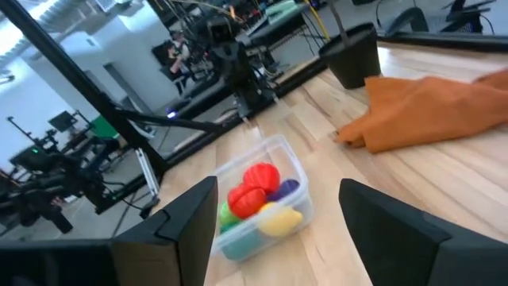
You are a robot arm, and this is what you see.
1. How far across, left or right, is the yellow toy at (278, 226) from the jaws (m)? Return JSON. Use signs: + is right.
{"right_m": 0.020}
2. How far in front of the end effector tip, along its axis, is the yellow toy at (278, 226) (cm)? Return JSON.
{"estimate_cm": 16.5}
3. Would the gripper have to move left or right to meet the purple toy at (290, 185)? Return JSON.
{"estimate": "right"}
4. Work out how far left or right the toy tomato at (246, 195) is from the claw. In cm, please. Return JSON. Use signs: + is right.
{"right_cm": -2.0}
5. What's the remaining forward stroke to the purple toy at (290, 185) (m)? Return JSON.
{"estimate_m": 0.223}
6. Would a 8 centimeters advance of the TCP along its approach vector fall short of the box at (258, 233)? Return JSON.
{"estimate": true}
